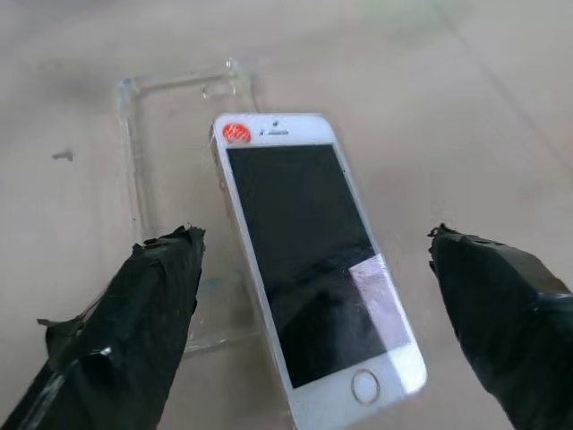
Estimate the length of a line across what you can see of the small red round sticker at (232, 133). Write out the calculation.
True span ≈ 1.0 cm
Edge pixels: (223, 133), (250, 133)
Span in pixels = 250 − 223 = 27 px
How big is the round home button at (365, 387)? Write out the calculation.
True span ≈ 1.0 cm
Edge pixels: (357, 372), (373, 402)
Span in pixels = √((373 − 357)² + (402 − 372)²) = 34 px
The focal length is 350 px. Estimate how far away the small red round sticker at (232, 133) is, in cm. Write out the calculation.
Depth = focal length × true span ÷ span in pixels = 350 × 1.0 ÷ 27 = 13.0 cm
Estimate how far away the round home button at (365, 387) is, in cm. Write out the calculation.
Depth = focal length × true span ÷ span in pixels = 350 × 1.0 ÷ 34 = 10.3 cm
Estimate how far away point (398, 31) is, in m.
0.20
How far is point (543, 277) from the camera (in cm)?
6.5
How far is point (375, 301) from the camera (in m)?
0.12
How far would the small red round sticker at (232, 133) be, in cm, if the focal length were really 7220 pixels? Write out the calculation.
Depth = focal length × true span ÷ span in pixels = 7220 × 1.0 ÷ 27 = 267.4 cm
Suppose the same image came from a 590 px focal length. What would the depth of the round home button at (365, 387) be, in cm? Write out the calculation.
Depth = focal length × true span ÷ span in pixels = 590 × 1.0 ÷ 34 = 17.4 cm
